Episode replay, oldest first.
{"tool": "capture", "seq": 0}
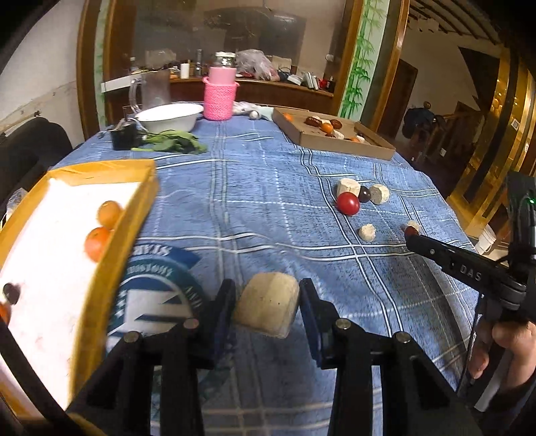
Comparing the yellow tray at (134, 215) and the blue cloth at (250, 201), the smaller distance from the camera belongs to the yellow tray.
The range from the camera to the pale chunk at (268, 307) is 9.6cm.
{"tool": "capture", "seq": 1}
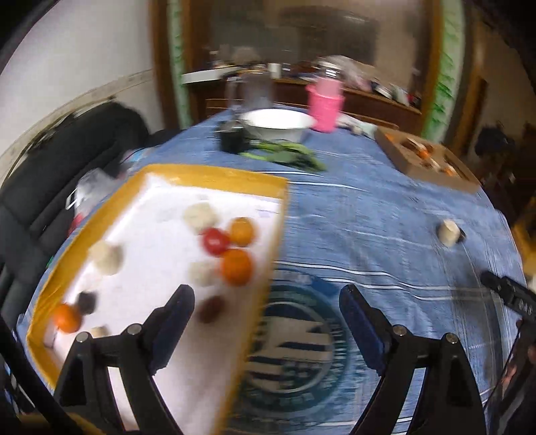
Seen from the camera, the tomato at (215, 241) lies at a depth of 20.0cm.
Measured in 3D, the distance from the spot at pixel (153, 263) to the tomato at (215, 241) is 8.1cm.
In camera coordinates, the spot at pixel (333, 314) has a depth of 17.3cm.
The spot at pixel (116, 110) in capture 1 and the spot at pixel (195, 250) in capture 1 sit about 109.2cm from each other.
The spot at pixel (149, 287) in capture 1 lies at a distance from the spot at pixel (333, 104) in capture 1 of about 50.9cm.
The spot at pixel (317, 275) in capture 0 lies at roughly 18.6cm from the camera.
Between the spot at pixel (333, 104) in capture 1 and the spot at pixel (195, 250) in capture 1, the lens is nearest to the spot at pixel (195, 250) in capture 1.
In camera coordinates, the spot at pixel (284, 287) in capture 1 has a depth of 19.5cm.
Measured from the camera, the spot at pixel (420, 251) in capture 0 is 17.0cm away.
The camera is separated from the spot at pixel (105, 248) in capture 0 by 12.4cm.
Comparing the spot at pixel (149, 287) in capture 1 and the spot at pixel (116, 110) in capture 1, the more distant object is the spot at pixel (116, 110) in capture 1.
